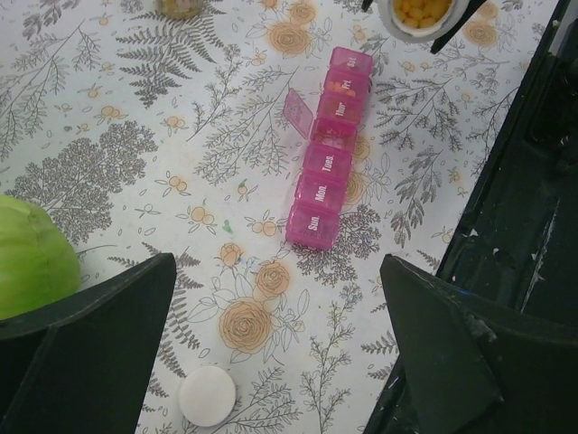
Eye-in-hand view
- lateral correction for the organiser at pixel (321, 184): right
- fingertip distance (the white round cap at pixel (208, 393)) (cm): 14.7
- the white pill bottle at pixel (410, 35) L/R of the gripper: right
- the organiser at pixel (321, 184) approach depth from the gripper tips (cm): 12.6
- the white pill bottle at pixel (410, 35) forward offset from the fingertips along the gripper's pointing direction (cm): 12.5
